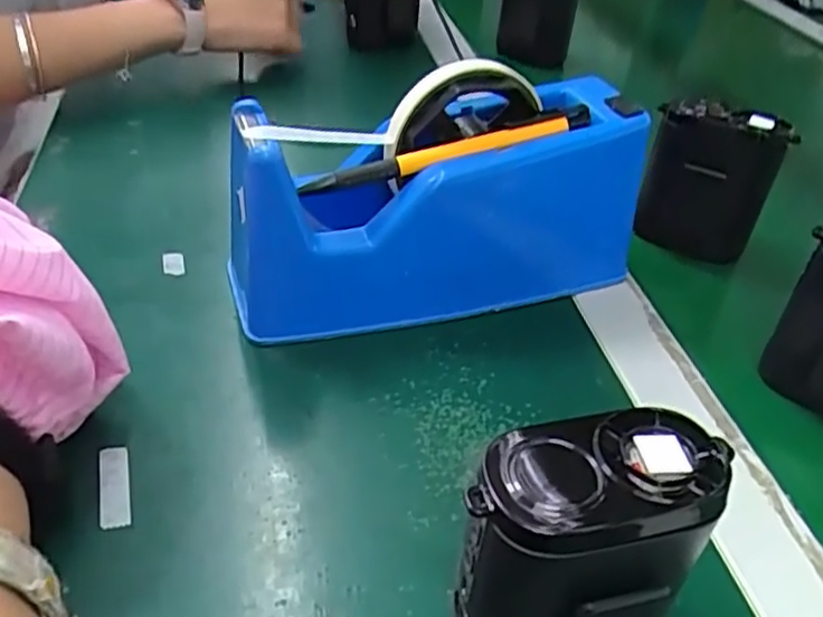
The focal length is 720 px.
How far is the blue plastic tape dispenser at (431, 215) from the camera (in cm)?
35.3
